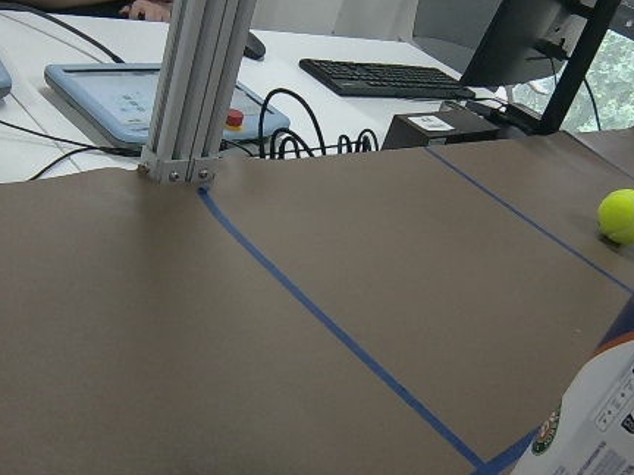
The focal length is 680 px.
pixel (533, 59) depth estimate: 50.3 inches
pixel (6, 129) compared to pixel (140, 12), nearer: pixel (6, 129)
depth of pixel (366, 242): 26.0 inches
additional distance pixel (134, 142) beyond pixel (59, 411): 18.1 inches
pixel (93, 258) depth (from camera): 20.1 inches
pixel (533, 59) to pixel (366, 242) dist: 31.1 inches
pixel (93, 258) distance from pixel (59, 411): 5.9 inches
